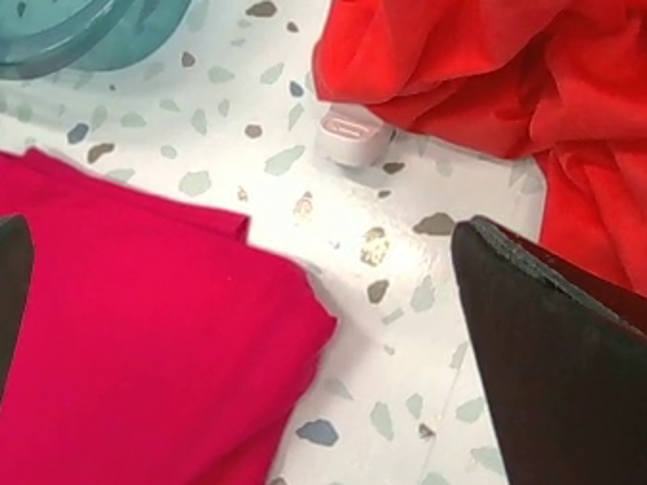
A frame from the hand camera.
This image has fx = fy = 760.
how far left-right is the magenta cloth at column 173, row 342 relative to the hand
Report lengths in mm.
34 left
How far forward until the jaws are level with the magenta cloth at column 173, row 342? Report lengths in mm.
80
